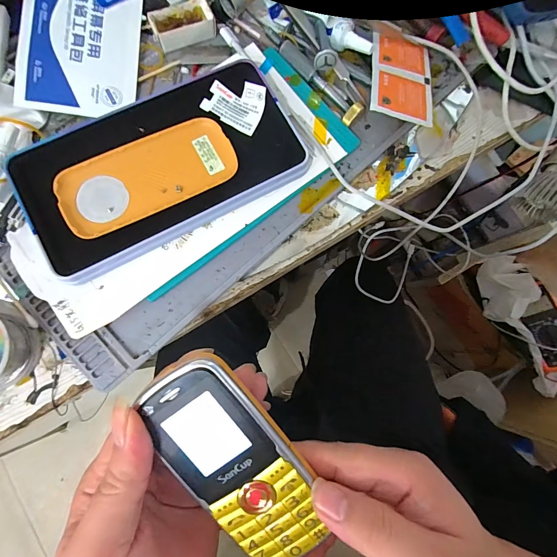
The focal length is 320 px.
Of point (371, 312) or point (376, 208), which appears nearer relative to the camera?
point (376, 208)

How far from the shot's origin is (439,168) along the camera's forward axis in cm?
26.4

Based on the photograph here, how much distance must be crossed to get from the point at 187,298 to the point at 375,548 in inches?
6.80

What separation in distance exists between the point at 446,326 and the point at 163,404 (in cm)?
88.2

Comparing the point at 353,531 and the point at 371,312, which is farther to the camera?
the point at 371,312

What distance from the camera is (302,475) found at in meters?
0.16

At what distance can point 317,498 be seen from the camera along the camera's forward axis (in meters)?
0.16

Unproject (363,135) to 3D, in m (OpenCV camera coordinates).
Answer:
(0.068, -0.115, 0.258)

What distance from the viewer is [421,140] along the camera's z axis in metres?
0.26

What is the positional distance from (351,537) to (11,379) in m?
0.22

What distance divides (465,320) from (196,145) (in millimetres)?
816

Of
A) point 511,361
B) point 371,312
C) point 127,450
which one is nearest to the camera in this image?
point 127,450

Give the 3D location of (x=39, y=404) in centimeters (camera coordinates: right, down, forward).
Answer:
(-15.8, 8.3, 21.2)

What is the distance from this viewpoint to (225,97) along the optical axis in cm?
23.9

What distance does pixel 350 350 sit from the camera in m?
0.54

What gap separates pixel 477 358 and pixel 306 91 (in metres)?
0.80

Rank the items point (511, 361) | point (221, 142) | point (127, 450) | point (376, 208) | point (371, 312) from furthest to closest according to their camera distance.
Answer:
point (511, 361) > point (371, 312) > point (376, 208) > point (221, 142) > point (127, 450)

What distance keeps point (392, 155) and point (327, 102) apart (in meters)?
0.07

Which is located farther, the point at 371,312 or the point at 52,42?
the point at 371,312

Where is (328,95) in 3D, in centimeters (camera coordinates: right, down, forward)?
(3.9, -14.3, 25.1)

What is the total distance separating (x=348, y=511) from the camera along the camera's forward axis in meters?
0.15

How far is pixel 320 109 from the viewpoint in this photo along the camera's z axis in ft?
0.83

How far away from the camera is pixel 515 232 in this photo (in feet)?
1.41
